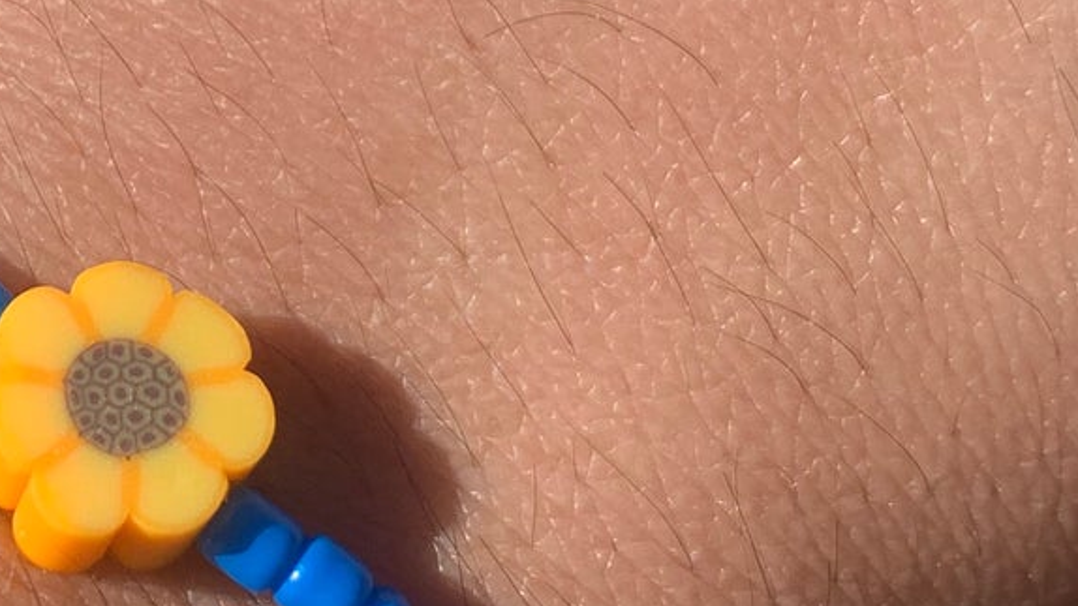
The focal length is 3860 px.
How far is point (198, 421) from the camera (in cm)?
13.0
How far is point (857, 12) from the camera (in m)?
0.14
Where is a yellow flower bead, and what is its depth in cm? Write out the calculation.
Position in the image: (117, 419)
Edge pixels: (61, 571), (164, 274)
Span in pixels = sqrt((164 - 61)**2 + (571 - 274)**2) = 314 px
Real span ~ 1.1 cm
Depth = focal length * real span / span in pixels = 3860 * 1.1 / 314 = 13.5 cm
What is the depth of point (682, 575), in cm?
13.9
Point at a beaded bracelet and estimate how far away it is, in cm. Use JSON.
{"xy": [139, 494], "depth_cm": 12.9}
